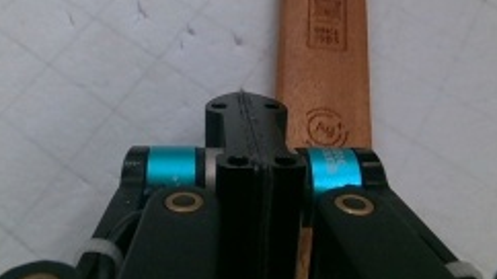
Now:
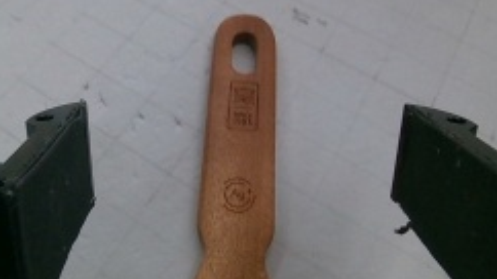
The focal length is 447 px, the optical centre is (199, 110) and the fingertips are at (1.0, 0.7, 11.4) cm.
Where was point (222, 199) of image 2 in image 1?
[304, 134]
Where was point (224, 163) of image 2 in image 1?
[306, 89]
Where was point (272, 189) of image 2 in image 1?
[368, 124]
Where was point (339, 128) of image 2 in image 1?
[443, 57]
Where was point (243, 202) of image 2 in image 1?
[332, 138]
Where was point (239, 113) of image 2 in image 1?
[322, 29]
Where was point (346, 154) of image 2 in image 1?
[452, 90]
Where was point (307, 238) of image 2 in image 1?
[409, 191]
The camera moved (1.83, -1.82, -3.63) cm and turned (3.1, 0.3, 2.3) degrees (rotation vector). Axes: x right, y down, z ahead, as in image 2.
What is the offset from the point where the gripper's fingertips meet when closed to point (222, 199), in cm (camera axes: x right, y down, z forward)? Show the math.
Match in image 1: (304, 134)
Lens distortion: small
With the camera's turn undone = (304, 134) rotated by (-3.1, -0.3, -2.3) degrees = (303, 154)
Shift in x = 303 - 222 = 81 px
Pixels from centre = 303 - 199 = 104 px
Depth = (focal length * move right - pixels from centre * move ahead) / shift = (447 * 1.83 - 104 * (-3.63)) / 81 = (818.01 - (-377.52)) / 81 = 1195.53 / 81 = 14.8 cm
Right of the camera = (x - centre x) * depth / focal length = (222 - 199) * 14.8 / 447 = 0.8 cm
Down from the camera = (y - centre y) * depth / focal length = (199 - 110) * 14.8 / 447 = 2.9 cm
From the fingertips = (right, down, depth) - fingertips = (0.8, 2.9, 14.8) - (1.0, 0.7, 11.4) = (-0.2, 2.2, 3.4) cm
Would closing now pinch that exact spot? no
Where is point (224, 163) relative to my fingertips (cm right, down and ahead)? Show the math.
Match in image 1: (306, 89)
Lens distortion: small
With the camera's turn undone = (306, 89) rotated by (-3.1, -0.3, -2.3) degrees = (303, 109)
Shift in x = 303 - 224 = 79 px
Pixels from centre = 303 - 199 = 104 px
Depth = (focal length * move right - pixels from centre * move ahead) / shift = (447 * 1.83 - 104 * (-3.63)) / 79 = (818.01 - (-377.52)) / 79 = 1195.53 / 79 = 15.1 cm
Right of the camera = (x - centre x) * depth / focal length = (224 - 199) * 15.1 / 447 = 0.8 cm
Down from the camera = (y - centre y) * depth / focal length = (163 - 110) * 15.1 / 447 = 1.8 cm
From the fingertips = (right, down, depth) - fingertips = (0.8, 1.8, 15.1) - (1.0, 0.7, 11.4) = (-0.2, 1.1, 3.7) cm
Would closing now pinch that exact spot? no
